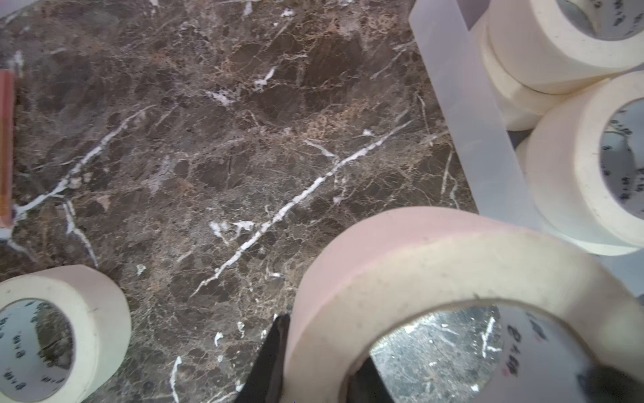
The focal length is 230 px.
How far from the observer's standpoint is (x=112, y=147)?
0.227m

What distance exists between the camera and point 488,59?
192 mm

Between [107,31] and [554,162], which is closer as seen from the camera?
[554,162]

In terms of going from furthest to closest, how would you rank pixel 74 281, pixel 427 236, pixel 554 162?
pixel 74 281
pixel 554 162
pixel 427 236

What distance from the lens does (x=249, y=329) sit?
0.730 feet

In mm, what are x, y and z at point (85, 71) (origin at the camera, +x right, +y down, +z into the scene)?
(-235, -123, 230)

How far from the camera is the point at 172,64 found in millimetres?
231

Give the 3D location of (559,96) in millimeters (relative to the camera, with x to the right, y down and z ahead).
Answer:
(196, -77, 181)

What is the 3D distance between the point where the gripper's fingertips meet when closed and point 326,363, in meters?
0.034

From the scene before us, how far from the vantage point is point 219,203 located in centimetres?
22.7

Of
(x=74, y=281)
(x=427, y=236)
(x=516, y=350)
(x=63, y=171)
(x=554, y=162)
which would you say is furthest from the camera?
(x=63, y=171)

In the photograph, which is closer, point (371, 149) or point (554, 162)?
point (554, 162)

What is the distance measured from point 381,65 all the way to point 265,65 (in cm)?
12.0

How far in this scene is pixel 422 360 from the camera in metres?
0.223

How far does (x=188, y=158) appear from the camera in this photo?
0.747 ft

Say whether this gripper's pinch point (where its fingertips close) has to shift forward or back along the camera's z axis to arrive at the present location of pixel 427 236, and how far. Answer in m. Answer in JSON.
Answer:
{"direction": "back", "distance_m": 0.035}

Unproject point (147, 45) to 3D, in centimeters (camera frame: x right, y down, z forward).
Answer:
(-17.3, -14.9, 23.1)

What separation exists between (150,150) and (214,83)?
0.298 feet

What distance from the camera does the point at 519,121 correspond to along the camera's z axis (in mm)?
202

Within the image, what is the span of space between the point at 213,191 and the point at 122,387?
20.0 cm

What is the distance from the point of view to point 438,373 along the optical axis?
0.223 meters

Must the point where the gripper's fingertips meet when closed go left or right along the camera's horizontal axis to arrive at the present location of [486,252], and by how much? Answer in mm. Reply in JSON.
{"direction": "right", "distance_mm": 44}

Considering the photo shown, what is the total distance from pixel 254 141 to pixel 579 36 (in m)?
0.261

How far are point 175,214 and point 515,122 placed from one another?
0.332m

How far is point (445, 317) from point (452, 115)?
7.31 inches

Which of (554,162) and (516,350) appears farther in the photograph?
(554,162)

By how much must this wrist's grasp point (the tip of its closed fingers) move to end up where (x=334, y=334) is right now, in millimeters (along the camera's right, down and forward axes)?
(5, -16, -33)
